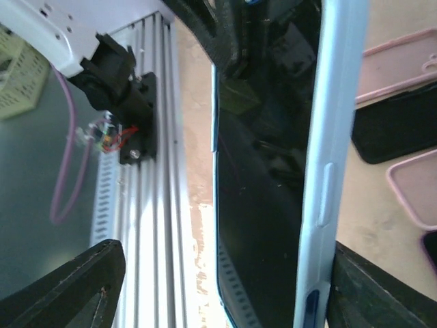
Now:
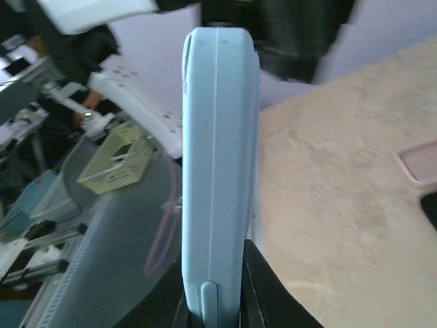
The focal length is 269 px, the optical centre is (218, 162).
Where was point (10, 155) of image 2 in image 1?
out of view
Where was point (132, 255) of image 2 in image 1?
[37, 199]
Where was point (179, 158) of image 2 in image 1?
[73, 76]
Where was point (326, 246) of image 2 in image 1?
hidden
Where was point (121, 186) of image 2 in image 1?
[11, 115]
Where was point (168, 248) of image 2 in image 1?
[79, 186]
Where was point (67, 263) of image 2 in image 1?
out of view
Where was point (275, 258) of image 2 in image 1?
[200, 188]
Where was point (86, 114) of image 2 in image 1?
out of view
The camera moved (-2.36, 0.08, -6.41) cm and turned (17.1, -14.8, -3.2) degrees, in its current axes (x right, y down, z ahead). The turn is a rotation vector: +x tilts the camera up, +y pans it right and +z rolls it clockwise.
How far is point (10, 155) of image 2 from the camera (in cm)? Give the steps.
Same point in image 1: out of view, so can't triangulate
Depth ~ 308.5 cm
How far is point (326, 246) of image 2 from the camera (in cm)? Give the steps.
Same point in image 1: hidden, so can't triangulate
Depth ~ 38.4 cm
